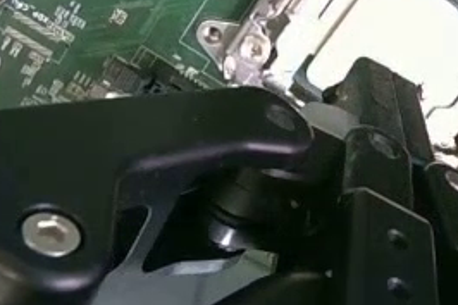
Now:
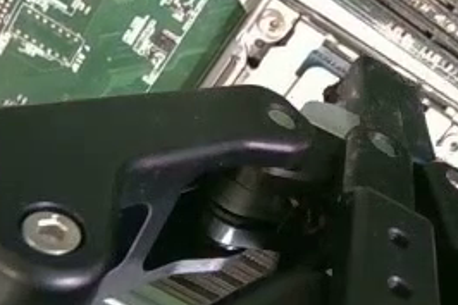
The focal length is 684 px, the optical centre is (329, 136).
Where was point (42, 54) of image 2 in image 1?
out of view
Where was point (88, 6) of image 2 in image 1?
out of view
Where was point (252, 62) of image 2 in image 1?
out of view
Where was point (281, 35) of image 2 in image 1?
out of view
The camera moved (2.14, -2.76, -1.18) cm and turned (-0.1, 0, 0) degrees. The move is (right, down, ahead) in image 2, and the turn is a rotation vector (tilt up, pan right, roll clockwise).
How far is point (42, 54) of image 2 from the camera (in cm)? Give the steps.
In image 1: out of view, so can't triangulate
Depth by eye ≈ 20.9 cm
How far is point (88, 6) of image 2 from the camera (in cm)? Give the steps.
In image 1: out of view, so can't triangulate
Depth by eye ≈ 20.3 cm
